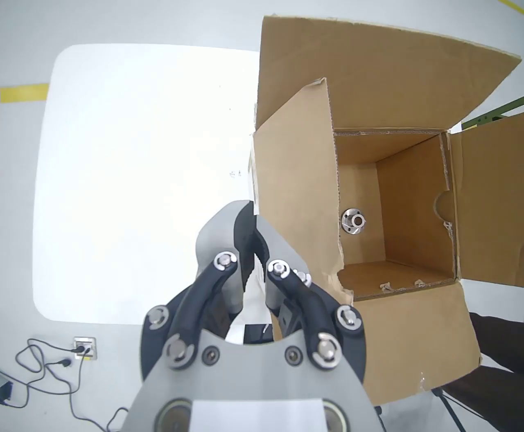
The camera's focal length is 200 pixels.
<question>If I nudge the floor socket closer to the flange, which way does it travel in the photo, left or right?
[1] right
[2] left</question>
<answer>1</answer>
<question>Which would a vertical shutter slit moving right-to-left across the frame expose last, the floor socket or the flange?
[1] the flange
[2] the floor socket</question>
<answer>2</answer>
<question>If pixels are streamed from the bottom row upward, does the flange arrive before the floor socket?
[1] no
[2] yes</question>
<answer>1</answer>
